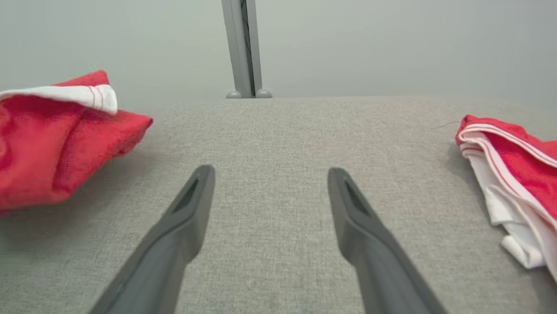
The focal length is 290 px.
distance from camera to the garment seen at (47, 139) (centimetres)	18.0
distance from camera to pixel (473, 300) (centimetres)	15.6
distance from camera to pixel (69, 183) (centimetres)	18.6
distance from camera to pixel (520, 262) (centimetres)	16.7
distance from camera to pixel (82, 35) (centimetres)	62.9
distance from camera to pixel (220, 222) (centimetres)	20.4
